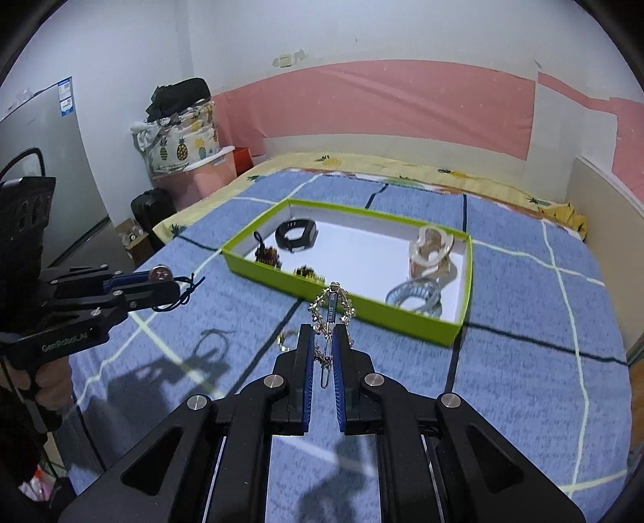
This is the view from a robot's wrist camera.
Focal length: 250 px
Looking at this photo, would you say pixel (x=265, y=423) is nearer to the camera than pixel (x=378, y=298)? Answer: yes
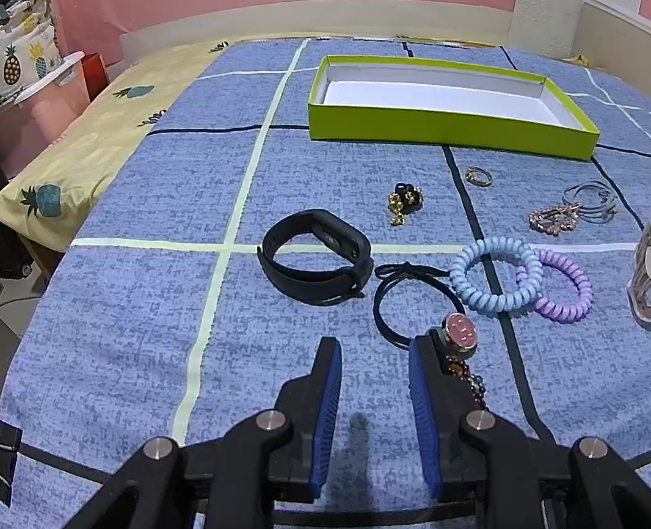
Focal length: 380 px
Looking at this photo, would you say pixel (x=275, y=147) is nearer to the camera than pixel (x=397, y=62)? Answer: yes
